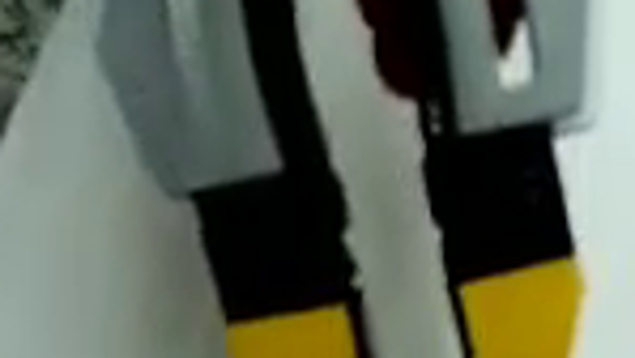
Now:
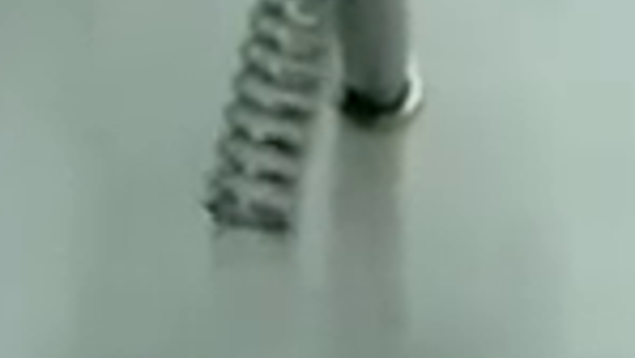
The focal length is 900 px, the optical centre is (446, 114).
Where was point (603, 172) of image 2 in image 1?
out of view
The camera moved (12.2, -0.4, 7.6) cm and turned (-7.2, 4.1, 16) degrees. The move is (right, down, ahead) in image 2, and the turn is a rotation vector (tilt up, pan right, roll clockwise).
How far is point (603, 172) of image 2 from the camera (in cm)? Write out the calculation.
Same point in image 1: out of view, so can't triangulate
Depth by eye ≈ 16.6 cm
